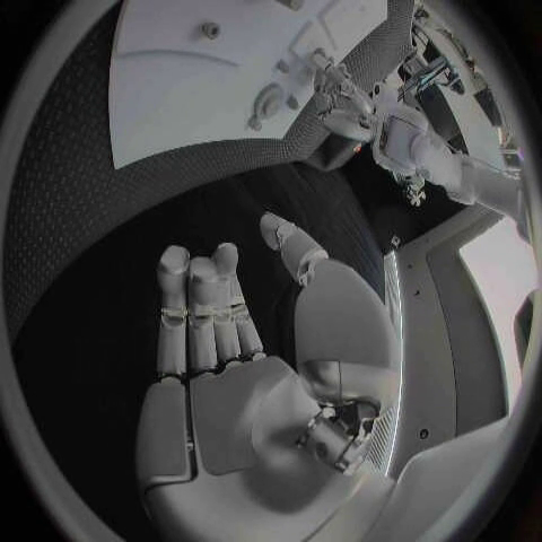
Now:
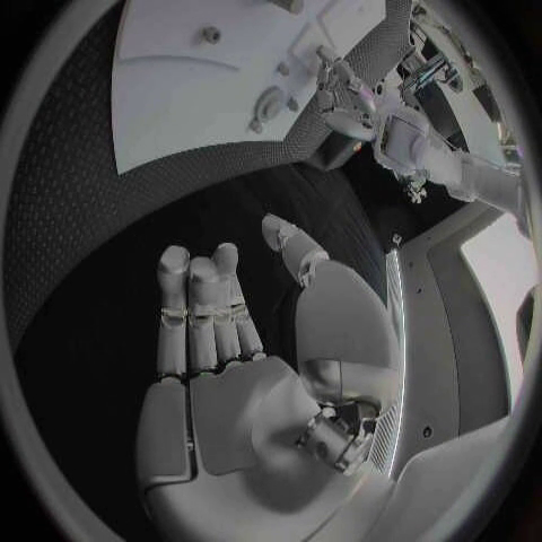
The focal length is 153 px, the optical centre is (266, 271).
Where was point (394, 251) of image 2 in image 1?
[393, 252]
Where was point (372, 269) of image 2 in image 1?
[370, 269]
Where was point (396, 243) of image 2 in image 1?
[395, 244]
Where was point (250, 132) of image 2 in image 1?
[249, 130]
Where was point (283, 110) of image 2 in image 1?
[283, 108]
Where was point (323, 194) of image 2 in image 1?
[322, 194]
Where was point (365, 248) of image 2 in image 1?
[364, 249]
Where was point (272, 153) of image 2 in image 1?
[272, 151]
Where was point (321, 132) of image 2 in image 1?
[319, 133]
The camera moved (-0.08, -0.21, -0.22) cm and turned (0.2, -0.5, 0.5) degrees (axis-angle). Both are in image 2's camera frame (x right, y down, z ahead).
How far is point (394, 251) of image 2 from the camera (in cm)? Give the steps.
Same point in image 1: (393, 252)
Lens distortion: too large to triangulate
Depth by eye ≈ 259.3 cm
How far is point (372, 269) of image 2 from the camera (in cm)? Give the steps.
Same point in image 1: (370, 269)
Lens distortion: too large to triangulate
Depth by eye ≈ 195.2 cm
